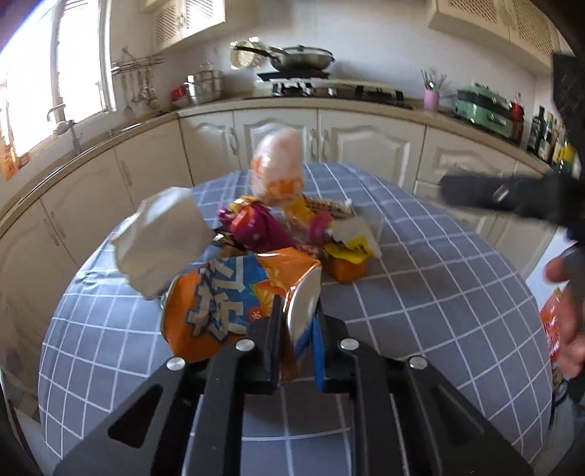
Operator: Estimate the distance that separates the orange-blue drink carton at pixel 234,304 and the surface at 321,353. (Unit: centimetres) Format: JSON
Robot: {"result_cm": 6}
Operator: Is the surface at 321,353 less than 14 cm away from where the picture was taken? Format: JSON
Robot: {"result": true}
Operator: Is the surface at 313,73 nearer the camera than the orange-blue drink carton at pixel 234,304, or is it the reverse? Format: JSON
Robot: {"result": "orange-blue drink carton at pixel 234,304"}
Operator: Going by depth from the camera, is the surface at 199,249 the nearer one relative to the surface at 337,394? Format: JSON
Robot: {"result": false}
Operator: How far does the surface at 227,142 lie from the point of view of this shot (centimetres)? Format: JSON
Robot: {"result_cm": 101}
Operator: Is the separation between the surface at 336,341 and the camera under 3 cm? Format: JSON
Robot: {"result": false}
